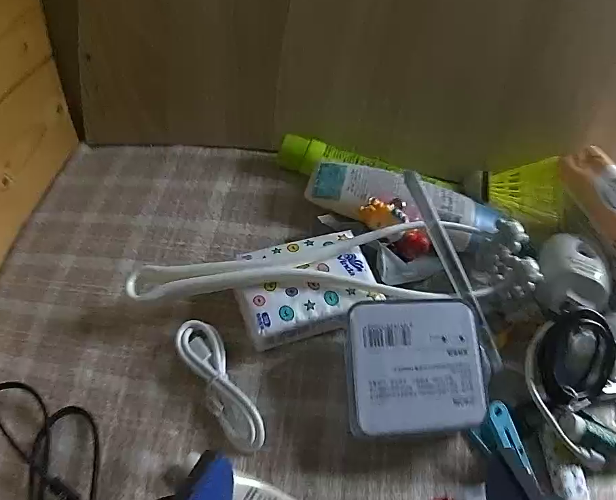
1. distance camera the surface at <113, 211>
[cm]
34.1 cm, roughly.
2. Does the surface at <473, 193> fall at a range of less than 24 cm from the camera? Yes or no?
No.
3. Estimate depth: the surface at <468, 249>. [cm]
About 30.4 cm.
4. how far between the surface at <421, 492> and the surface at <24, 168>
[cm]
40.3 cm or so.
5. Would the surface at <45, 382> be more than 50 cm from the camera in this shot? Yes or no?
No.
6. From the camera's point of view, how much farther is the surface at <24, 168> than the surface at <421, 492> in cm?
Roughly 9.6 cm.
